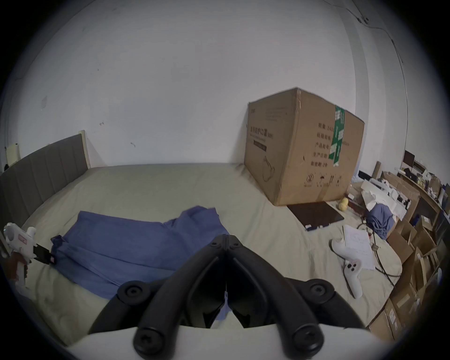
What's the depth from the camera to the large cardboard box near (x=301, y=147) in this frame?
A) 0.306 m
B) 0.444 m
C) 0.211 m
B
